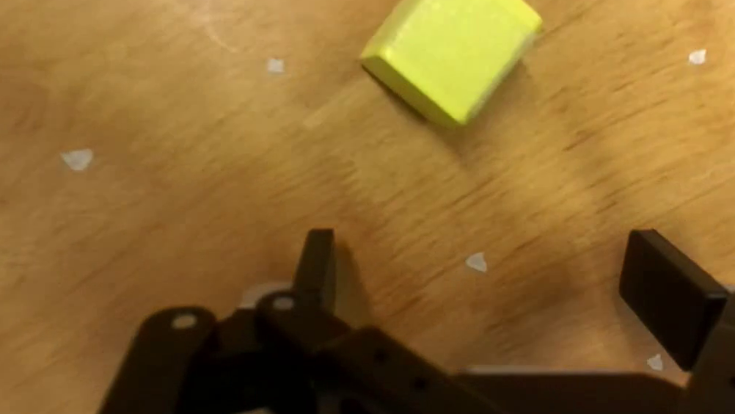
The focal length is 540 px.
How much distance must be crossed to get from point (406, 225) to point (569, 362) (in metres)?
0.07

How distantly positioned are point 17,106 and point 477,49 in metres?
0.13

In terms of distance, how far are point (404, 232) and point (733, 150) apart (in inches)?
4.17

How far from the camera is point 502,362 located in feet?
0.54

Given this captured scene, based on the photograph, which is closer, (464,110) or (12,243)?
(464,110)

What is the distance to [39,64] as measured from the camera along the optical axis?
15.3 centimetres

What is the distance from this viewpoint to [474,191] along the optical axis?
160 mm

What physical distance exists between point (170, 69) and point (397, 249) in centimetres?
8.3

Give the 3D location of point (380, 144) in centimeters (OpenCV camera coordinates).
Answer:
(0.4, -1.8, 15.8)

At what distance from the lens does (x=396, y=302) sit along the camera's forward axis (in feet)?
0.53

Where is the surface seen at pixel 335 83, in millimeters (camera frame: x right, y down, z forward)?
(-9, -36, 156)

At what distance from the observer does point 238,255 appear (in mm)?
158

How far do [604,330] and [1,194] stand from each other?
0.598ft

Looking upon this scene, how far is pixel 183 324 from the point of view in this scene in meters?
0.10

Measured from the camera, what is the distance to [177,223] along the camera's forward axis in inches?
6.20

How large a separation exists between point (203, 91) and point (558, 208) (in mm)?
110

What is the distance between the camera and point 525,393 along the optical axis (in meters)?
0.09

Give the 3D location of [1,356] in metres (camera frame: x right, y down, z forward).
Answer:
(-0.104, 0.043, 0.157)

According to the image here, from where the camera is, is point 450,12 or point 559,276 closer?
point 450,12

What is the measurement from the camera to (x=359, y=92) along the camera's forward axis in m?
0.16
